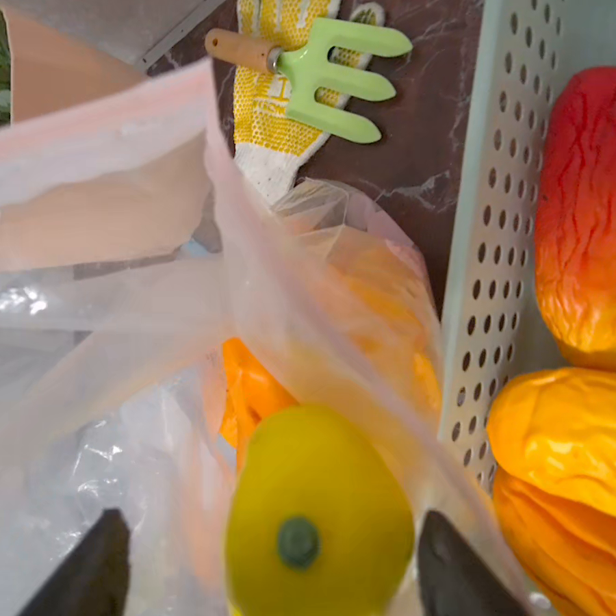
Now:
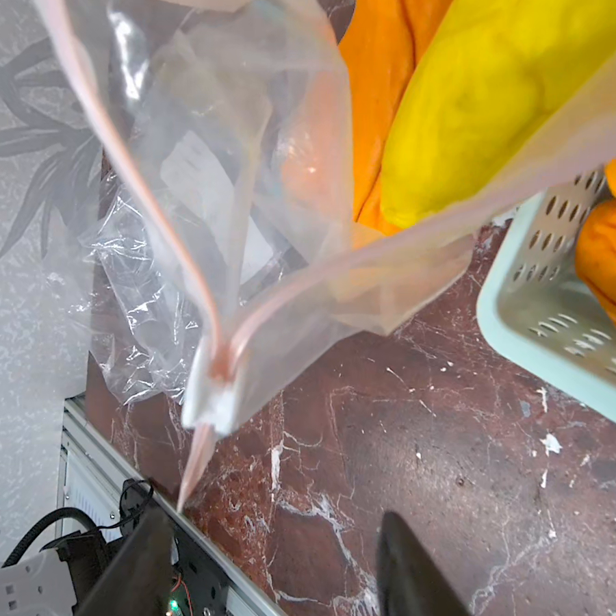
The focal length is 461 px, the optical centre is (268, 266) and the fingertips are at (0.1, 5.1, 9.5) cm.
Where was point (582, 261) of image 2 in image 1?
[503, 527]
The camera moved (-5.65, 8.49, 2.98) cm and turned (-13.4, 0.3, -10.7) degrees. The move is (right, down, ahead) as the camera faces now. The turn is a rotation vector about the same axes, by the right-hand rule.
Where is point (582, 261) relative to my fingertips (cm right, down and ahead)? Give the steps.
Match in image 1: (503, 527)
Lens distortion: small, but non-square pixels can throw off triangulation
Depth ≈ 22.0 cm
Right of the camera = (x - centre x) * depth / focal length = (582 - 268) * 22.0 / 461 = 15.0 cm
Down from the camera = (y - centre y) * depth / focal length = (261 - 266) * 22.0 / 461 = -0.2 cm
Offset = (right, down, depth) - fingertips = (15.0, -0.2, 22.0) - (0.1, 5.1, 9.5) = (14.9, -5.3, 12.5) cm
Would closing now pinch that exact spot? no
